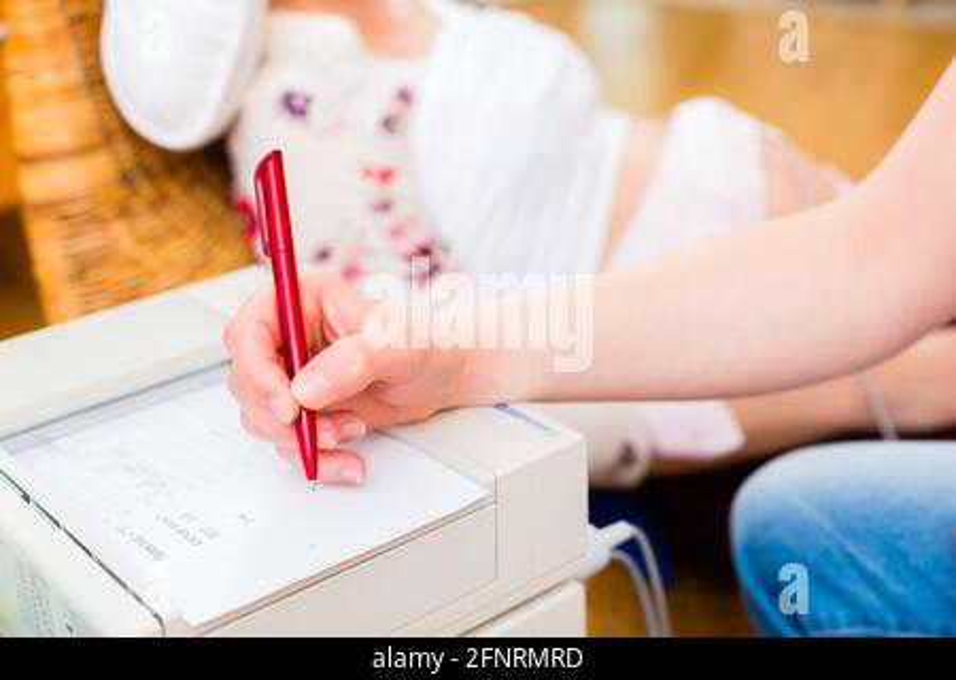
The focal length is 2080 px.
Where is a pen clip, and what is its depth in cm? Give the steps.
Location: (262, 215)
Edge pixels: (258, 173), (266, 256)
Span in pixels = √((266 - 258)² + (256 - 173)²) = 83 px
Physical span ≈ 3.5 cm
Depth = focal length × physical span / span in pixels = 2080 × 3.5 / 83 = 87.7 cm
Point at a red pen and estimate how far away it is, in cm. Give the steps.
Location: (285, 287)
Edge pixels: (268, 156), (315, 479)
Span in pixels = √((315 - 268)² + (479 - 156)²) = 326 px
Physical span ≈ 13.6 cm
Depth = focal length × physical span / span in pixels = 2080 × 13.6 / 326 = 86.8 cm
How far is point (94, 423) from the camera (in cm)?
95.5
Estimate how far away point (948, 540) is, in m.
1.053
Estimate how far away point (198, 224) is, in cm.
131.0
